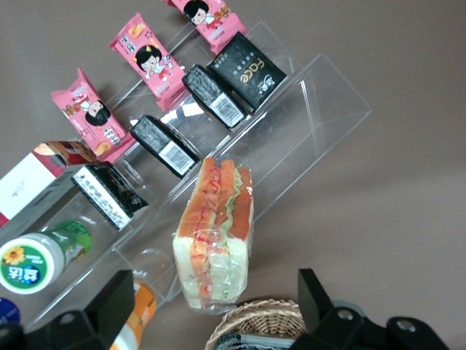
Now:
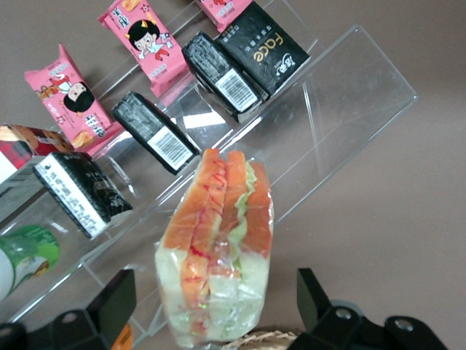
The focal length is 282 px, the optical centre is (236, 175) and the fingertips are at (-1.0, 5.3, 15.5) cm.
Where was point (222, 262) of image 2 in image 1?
[215, 245]
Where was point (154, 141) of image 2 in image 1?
[164, 153]
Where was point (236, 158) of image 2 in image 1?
[227, 166]
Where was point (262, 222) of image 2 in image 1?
[244, 217]
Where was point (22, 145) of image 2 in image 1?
[58, 158]
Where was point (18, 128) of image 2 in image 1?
[53, 144]
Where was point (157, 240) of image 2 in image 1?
[172, 230]
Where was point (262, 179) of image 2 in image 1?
[246, 183]
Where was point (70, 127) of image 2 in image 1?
[92, 138]
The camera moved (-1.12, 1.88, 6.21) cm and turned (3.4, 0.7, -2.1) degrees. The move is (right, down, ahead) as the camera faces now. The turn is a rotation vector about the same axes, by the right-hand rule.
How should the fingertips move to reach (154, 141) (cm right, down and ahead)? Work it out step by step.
Match in image 1: (164, 153)
Lens distortion: small
With the camera's turn undone = (164, 153) rotated by (-3.4, -0.7, 2.1) degrees = (161, 167)
Shift in y = 167 - 141 = 26 px
Pixels from centre = 167 - 175 = -8 px
Depth = (focal length × move down - pixels from centre × move ahead) / shift = (282 × 1.88 - (-8) × 6.21) / 26 = (530.16 - (-49.68)) / 26 = 579.84 / 26 = 22.3 cm
Right of the camera = (x - centre x) × depth / focal length = (154 - 236) × 22.3 / 282 = -6.5 cm
Down from the camera = (y - centre y) × depth / focal length = (141 - 175) × 22.3 / 282 = -2.7 cm
From the fingertips = (right, down, depth) - fingertips = (-6.5, -2.7, 22.3) - (-1.0, 5.3, 15.5) = (-5.5, -8.0, 6.8) cm
Is that point where the fingertips would close? no
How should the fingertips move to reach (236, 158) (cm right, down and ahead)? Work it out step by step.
Match in image 1: (227, 166)
Lens distortion: small
With the camera's turn undone = (227, 166) rotated by (-3.4, -0.7, 2.1) degrees = (224, 182)
Shift in y = 182 - 158 = 24 px
Pixels from centre = 182 - 175 = 7 px
Depth = (focal length × move down - pixels from centre × move ahead) / shift = (282 × 1.88 - 7 × 6.21) / 24 = (530.16 - 43.47) / 24 = 486.69 / 24 = 20.3 cm
Right of the camera = (x - centre x) × depth / focal length = (236 - 236) × 20.3 / 282 = 0.0 cm
Down from the camera = (y - centre y) × depth / focal length = (158 - 175) × 20.3 / 282 = -1.2 cm
From the fingertips = (right, down, depth) - fingertips = (0.0, -1.2, 20.3) - (-1.0, 5.3, 15.5) = (1.0, -6.5, 4.8) cm
Is that point where the fingertips would close? no
